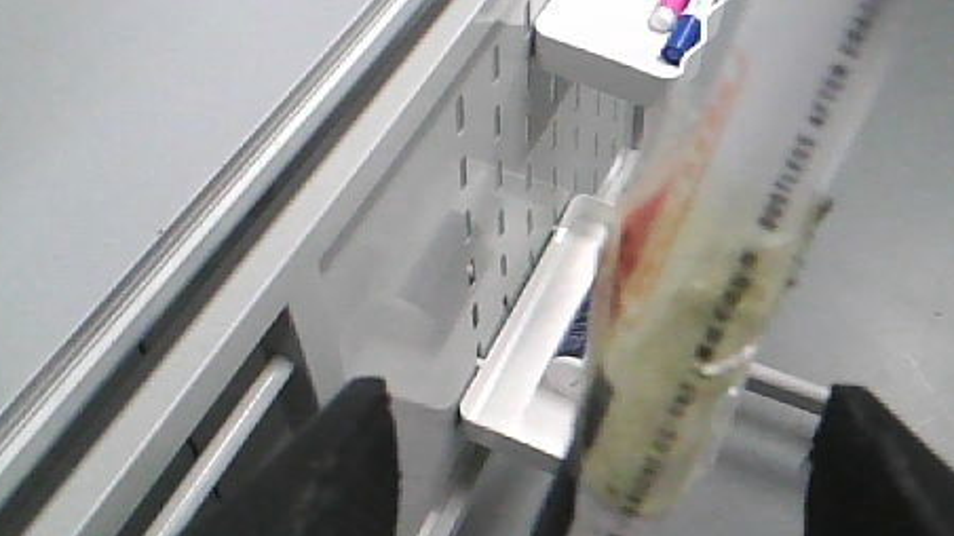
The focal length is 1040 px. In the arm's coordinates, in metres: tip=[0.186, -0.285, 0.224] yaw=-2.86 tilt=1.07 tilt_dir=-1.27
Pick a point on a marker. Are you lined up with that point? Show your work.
Marker: at (779, 180)
Spot straight below the gripper: (607, 513)
Error right in the image: about 0.017 m
Error up in the image: about 0.018 m
Image right, in the arm's axes = (cos(yaw), sin(yaw)) = (cos(-2.86), sin(-2.86)) = (-0.961, -0.278)
Image up, in the arm's axes = (-sin(yaw), cos(yaw)) = (0.278, -0.961)
Move = error right * image right + error up * image up = 0.017 * (-0.961, -0.278) + 0.018 * (0.278, -0.961) = (-0.011, -0.022) m
Target = tip + move = (0.186, -0.285) + (-0.011, -0.022) = (0.175, -0.307) m
Length of the move = sqrt((-0.011)^2 + (-0.022)^2) = 0.025 m
Lined up (within 0.02 m)? 0.025 >= 0.02, so no
